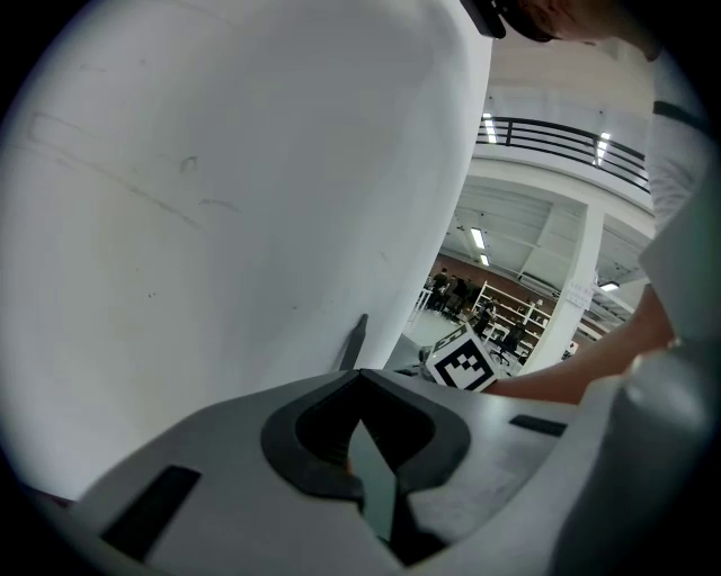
How far into the scene is the spot at pixel (464, 213), counting from the camera? Roughly is fine.
3.4 m
Find the distance between the spot at pixel (477, 199) and the camera. Roughly is fine.
2.6 m
Work out how far the spot at pixel (503, 173) is from the camera's viewpoint. Roughly is fine.
1.5 m
